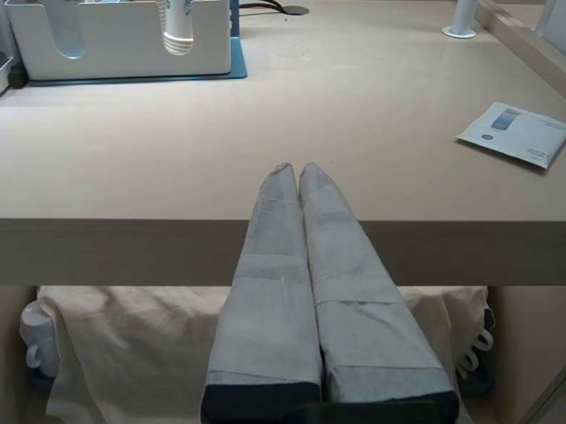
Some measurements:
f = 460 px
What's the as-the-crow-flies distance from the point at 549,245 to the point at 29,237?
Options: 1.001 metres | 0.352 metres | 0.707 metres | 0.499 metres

0.499 metres

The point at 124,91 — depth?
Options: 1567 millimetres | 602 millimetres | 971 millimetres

602 millimetres

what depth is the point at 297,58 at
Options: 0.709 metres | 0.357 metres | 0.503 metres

0.709 metres

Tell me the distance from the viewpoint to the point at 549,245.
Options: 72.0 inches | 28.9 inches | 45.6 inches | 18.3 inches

18.3 inches

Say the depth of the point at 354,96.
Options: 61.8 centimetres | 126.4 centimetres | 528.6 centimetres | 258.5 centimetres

61.8 centimetres

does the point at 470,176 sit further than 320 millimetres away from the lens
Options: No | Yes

Yes

